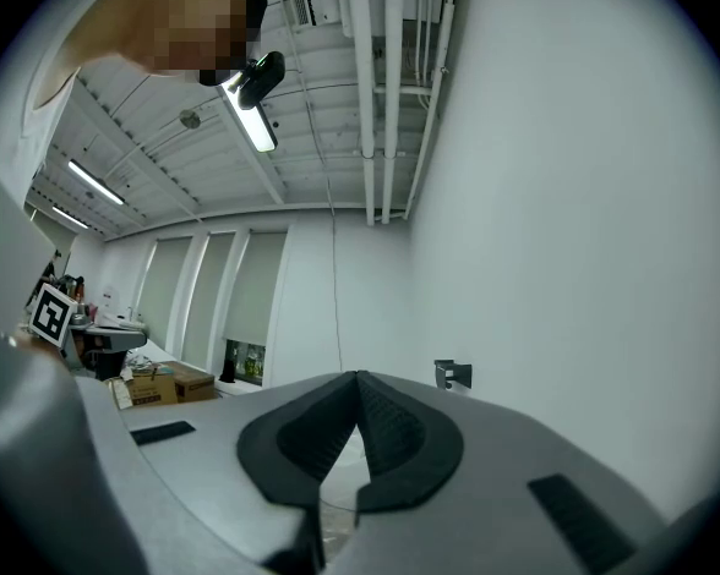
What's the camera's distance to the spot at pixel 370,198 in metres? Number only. 1.76
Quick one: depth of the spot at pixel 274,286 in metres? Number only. 2.18
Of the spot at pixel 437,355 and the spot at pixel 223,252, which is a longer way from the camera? spot at pixel 223,252
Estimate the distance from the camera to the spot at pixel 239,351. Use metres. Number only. 2.16
